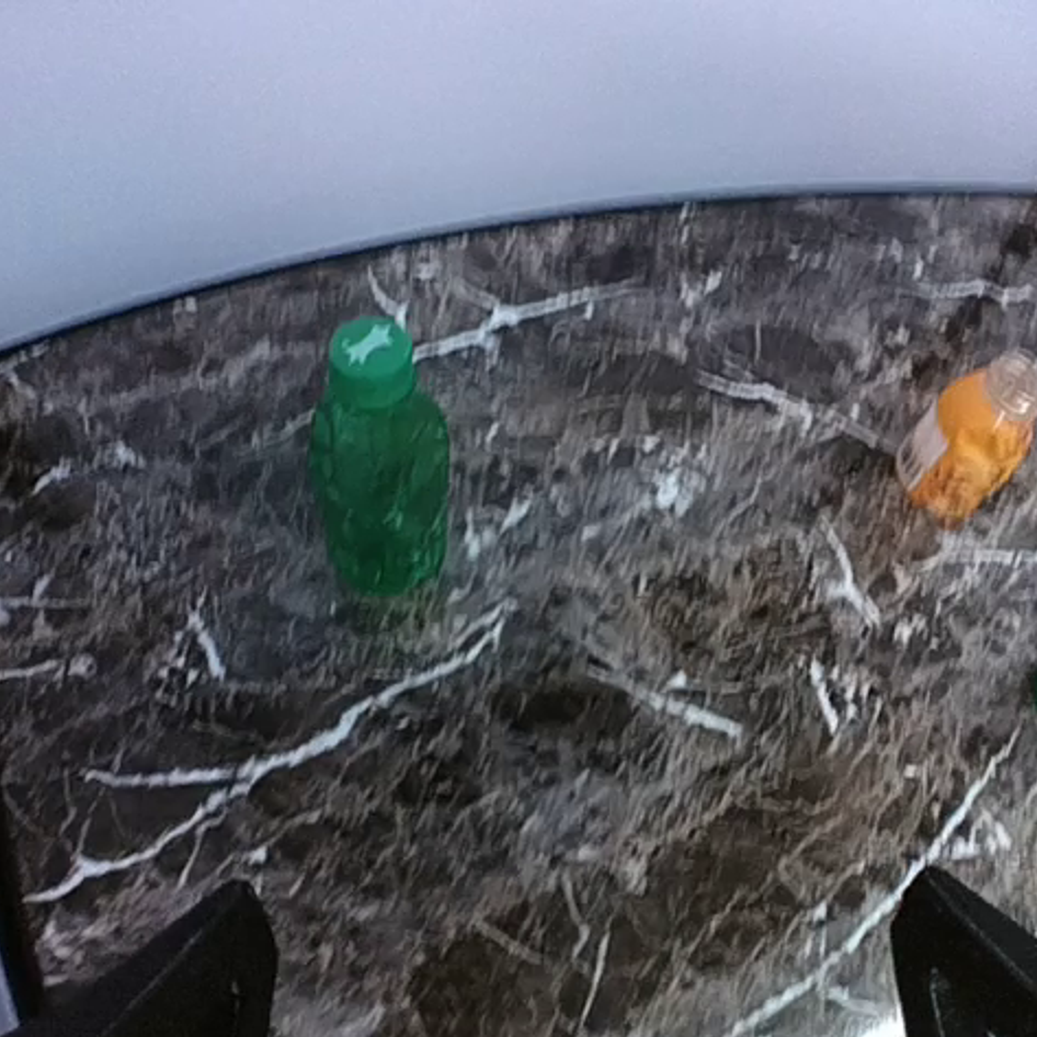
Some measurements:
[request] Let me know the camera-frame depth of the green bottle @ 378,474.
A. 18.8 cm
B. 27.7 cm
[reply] B. 27.7 cm
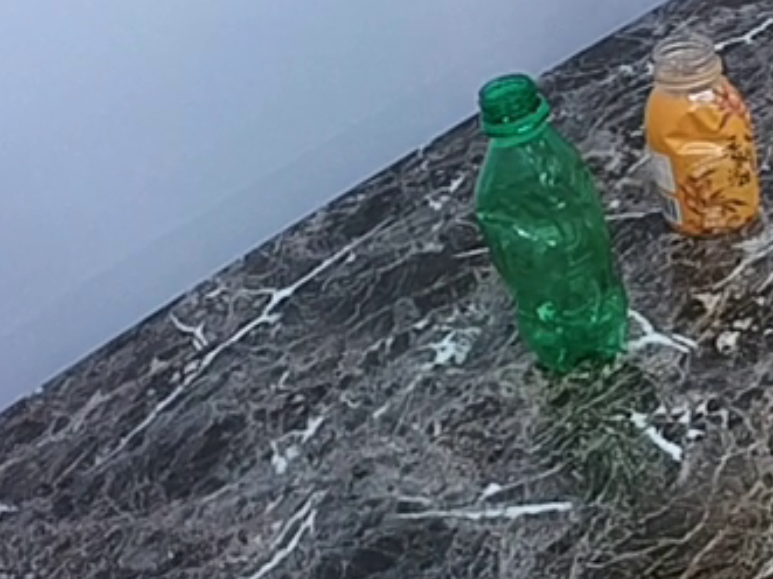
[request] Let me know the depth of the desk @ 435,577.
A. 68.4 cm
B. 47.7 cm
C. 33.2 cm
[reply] C. 33.2 cm
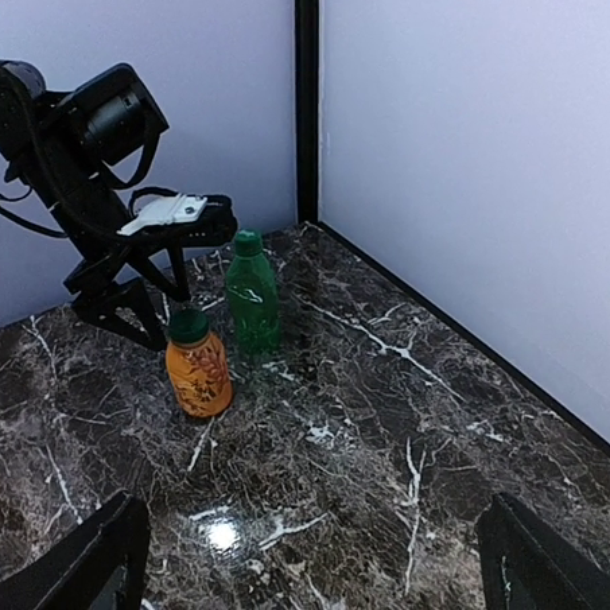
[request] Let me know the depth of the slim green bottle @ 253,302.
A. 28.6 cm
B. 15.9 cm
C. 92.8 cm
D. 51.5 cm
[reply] D. 51.5 cm
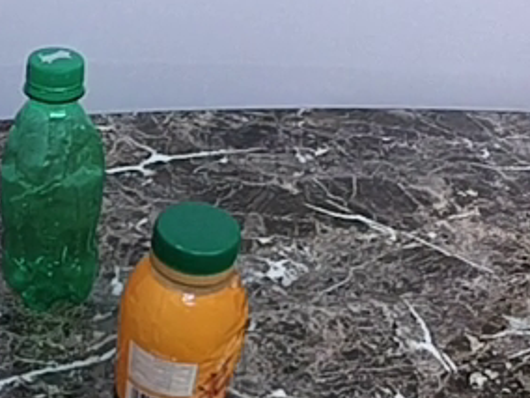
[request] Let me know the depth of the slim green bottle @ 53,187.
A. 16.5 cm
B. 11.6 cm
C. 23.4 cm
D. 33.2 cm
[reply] D. 33.2 cm
